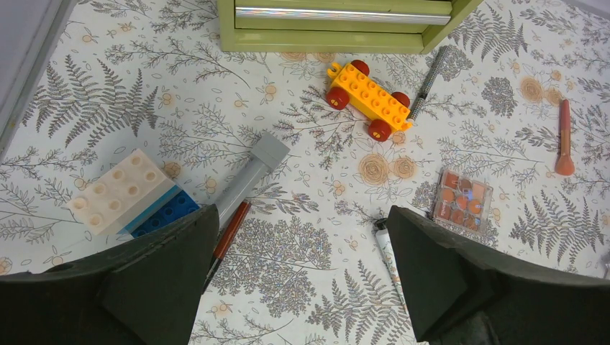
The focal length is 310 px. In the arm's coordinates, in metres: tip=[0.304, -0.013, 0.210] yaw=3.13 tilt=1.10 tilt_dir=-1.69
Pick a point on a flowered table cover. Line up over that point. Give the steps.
Flowered table cover: pixel (142, 89)
Spot straight below the gripper: (265, 230)
Error right in the image ≈ -0.142 m
Error up in the image ≈ 0.151 m
Image right, in the arm's axes = (cos(yaw), sin(yaw)) = (cos(3.13), sin(3.13)) = (-1.000, 0.012)
Image up, in the arm's axes = (-sin(yaw), cos(yaw)) = (-0.012, -1.000)
Move = error right × image right + error up × image up = -0.142 × (-1.000, 0.012) + 0.151 × (-0.012, -1.000) = (0.140, -0.153) m
Target = tip + move = (0.304, -0.013) + (0.140, -0.153) = (0.444, -0.166) m
Length of the move = √(0.140² + (-0.153)²) = 0.207 m
Lined up already (within 0.02 m)? 0.207 ≥ 0.02, so no
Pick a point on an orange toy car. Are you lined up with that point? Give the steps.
Orange toy car: pixel (354, 90)
Spot straight below the gripper: (265, 230)
Error right in the image ≈ 0.094 m
Error up in the image ≈ 0.161 m
Image right, in the arm's axes = (cos(yaw), sin(yaw)) = (cos(3.13), sin(3.13)) = (-1.000, 0.012)
Image up, in the arm's axes = (-sin(yaw), cos(yaw)) = (-0.012, -1.000)
Move = error right × image right + error up × image up = 0.094 × (-1.000, 0.012) + 0.161 × (-0.012, -1.000) = (-0.096, -0.160) m
Target = tip + move = (0.304, -0.013) + (-0.096, -0.160) = (0.208, -0.173) m
Length of the move = √((-0.096)² + (-0.160)²) = 0.187 m
Lined up (within 0.02 m)? 0.187 ≥ 0.02, so no
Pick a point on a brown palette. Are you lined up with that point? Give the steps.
Brown palette: pixel (462, 194)
Spot straight below the gripper: (265, 230)
Error right in the image ≈ 0.247 m
Error up in the image ≈ 0.049 m
Image right, in the arm's axes = (cos(yaw), sin(yaw)) = (cos(3.13), sin(3.13)) = (-1.000, 0.012)
Image up, in the arm's axes = (-sin(yaw), cos(yaw)) = (-0.012, -1.000)
Move = error right × image right + error up × image up = 0.247 × (-1.000, 0.012) + 0.049 × (-0.012, -1.000) = (-0.248, -0.046) m
Target = tip + move = (0.304, -0.013) + (-0.248, -0.046) = (0.056, -0.059) m
Length of the move = √((-0.248)² + (-0.046)²) = 0.252 m
Lined up (within 0.02 m)? 0.252 ≥ 0.02, so no
